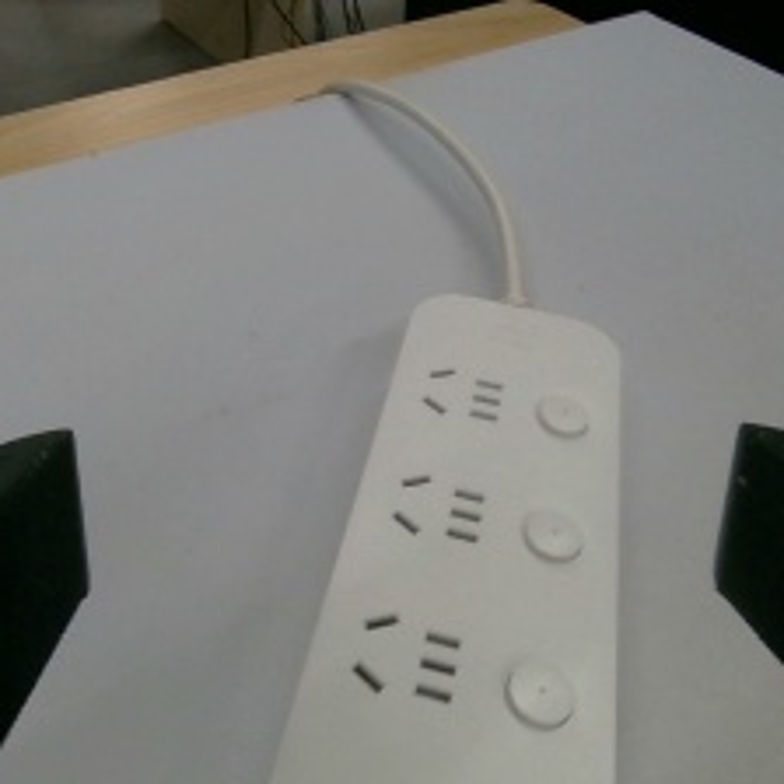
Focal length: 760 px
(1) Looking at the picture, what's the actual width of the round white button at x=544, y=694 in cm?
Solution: About 1.4 cm.
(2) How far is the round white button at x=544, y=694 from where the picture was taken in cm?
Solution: About 16.2 cm.
